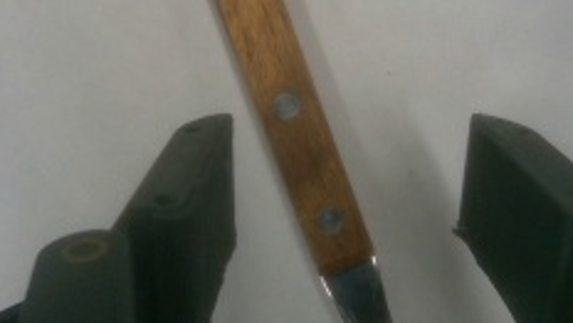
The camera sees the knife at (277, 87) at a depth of 0.120 m.
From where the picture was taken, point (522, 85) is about 0.126 m away.
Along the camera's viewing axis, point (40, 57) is 0.139 m out.
